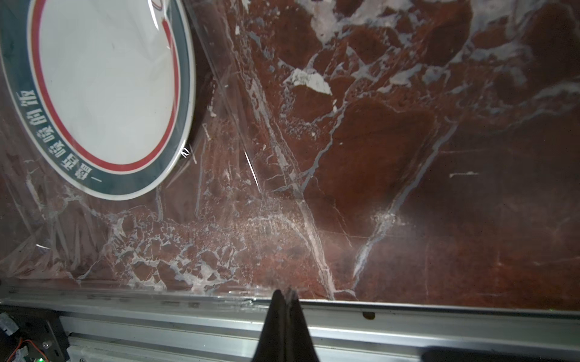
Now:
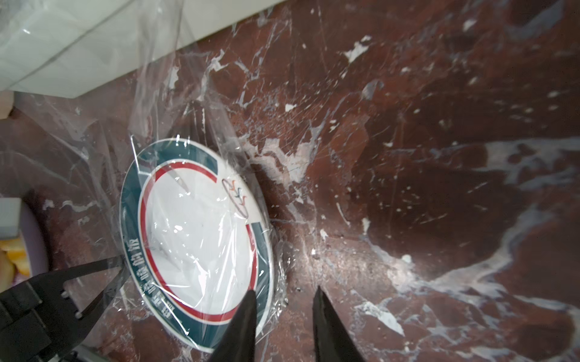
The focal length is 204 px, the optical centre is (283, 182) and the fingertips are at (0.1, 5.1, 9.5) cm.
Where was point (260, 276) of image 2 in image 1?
[182, 75]
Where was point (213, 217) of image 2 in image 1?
[124, 24]
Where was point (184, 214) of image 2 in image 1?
[87, 29]
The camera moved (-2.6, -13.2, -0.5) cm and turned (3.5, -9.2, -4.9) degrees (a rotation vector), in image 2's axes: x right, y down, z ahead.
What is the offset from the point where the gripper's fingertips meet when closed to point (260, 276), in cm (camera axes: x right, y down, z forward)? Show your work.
In image 1: (182, 75)
Lens distortion: small
With the camera's turn undone = (182, 75) rotated by (-3.5, 9.2, 4.9) degrees = (230, 90)
Disparity in y = 90 - 276 = -186 px
Pixels from centre = 90 - 182 = -92 px
Depth = (focal length * move down - pixels from centre * move ahead) / disparity = (204 * (-13.2) - (-92) * (-0.5)) / (-186) = (-2692.8 - 46) / (-186) = -2738.8 / (-186) = 14.7 cm
Right of the camera ≈ -1.6 cm
Down from the camera ≈ 6.4 cm
Offset = (right, down, depth) - fingertips = (-1.6, 6.4, 14.7) - (0.1, 5.1, 9.5) = (-1.7, 1.3, 5.2) cm
Between the fingers? no
